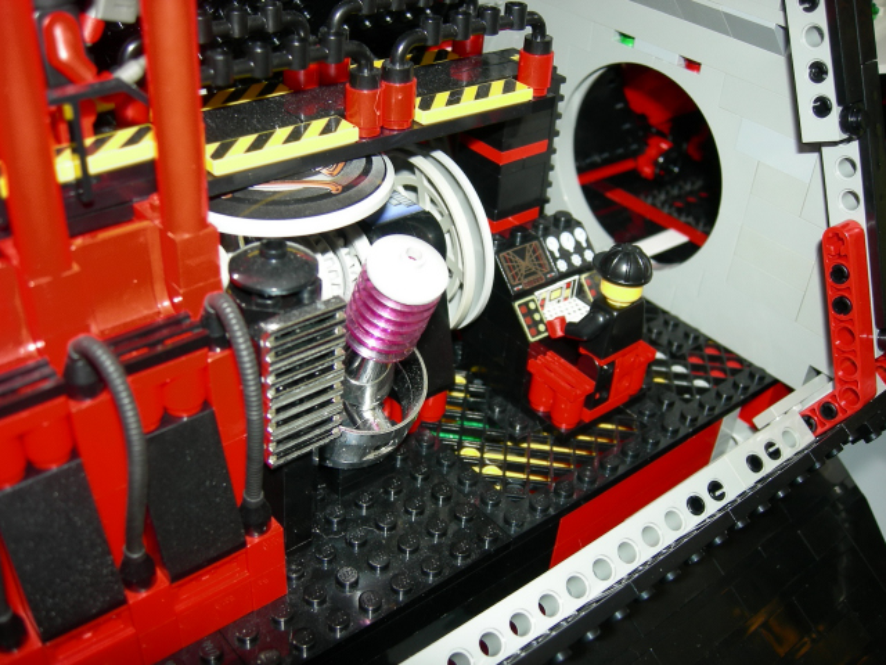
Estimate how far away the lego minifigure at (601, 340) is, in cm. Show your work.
Endpoints: (649, 258), (534, 411)
Physical size ~ 4.8 cm
Size in pixels = sqrt((649 - 534)**2 + (411 - 258)**2) = 191 px
Focal length ~ 920 px
Depth = focal length * physical size / size in pixels = 920 * 4.8 / 191 = 23.1 cm
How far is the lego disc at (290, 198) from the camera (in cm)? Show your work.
Endpoints: (213, 224), (395, 175)
Physical size ~ 3.9 cm
Size in pixels = sqrt((395 - 213)**2 + (224 - 175)**2) = 188 px
Depth = focal length * physical size / size in pixels = 920 * 3.9 / 188 = 19.1 cm
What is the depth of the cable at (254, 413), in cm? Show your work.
Endpoints: (222, 292), (264, 531)
Physical size ~ 4.4 cm
Size in pixels = sqrt((264 - 222)**2 + (531 - 292)**2) = 243 px
Depth = focal length * physical size / size in pixels = 920 * 4.4 / 243 = 16.7 cm
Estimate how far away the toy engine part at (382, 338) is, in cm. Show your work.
Endpoints: (408, 235), (362, 467)
Physical size ~ 4.7 cm
Size in pixels = sqrt((408 - 362)**2 + (467 - 235)**2) = 237 px
Depth = focal length * physical size / size in pixels = 920 * 4.7 / 237 = 18.2 cm
